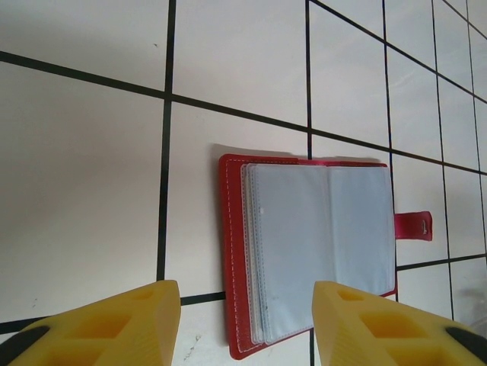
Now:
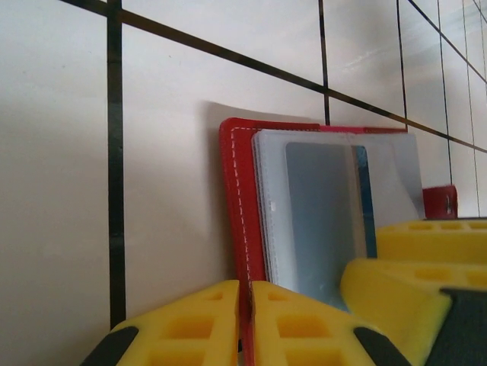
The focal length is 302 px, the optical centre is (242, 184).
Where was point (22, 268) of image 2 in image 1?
[117, 230]
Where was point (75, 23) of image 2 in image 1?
[147, 105]
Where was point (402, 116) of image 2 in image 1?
[387, 147]
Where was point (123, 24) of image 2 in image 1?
[172, 102]
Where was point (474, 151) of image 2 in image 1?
[480, 176]
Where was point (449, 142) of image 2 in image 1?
[444, 168]
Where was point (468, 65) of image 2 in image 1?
[474, 98]
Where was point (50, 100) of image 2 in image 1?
[133, 146]
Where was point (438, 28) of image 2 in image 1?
[435, 70]
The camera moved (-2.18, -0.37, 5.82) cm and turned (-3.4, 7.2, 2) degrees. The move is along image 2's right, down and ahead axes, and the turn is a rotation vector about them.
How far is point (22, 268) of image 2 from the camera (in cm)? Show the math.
In image 1: (117, 230)
Lens distortion: small
Corrected for the turn = (117, 230) rotated by (3.4, -7.2, -2) degrees = (73, 219)
Parallax in x = 73 − 22 = 51 px
Pixels from centre = 73 − 242 = -169 px
Depth = (focal length × move right − pixels from centre × move ahead) / parallax = (302 × (-2.18) − (-169) × 5.82) / 51 = (-658.36 − (-983.58)) / 51 = 325.22 / 51 = 6.4 cm
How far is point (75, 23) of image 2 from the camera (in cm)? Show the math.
In image 1: (147, 105)
Lens distortion: small
Corrected for the turn = (147, 105) rotated by (3.4, -7.2, -2) degrees = (98, 85)
Parallax in y = 85 − 23 = 62 px
Pixels from centre = 85 − 184 = -99 px
Depth = (focal length × move down − pixels from centre × move ahead) / parallax = (302 × (-0.37) − (-99) × 5.82) / 62 = (-111.74 − (-576.18)) / 62 = 464.44 / 62 = 7.5 cm
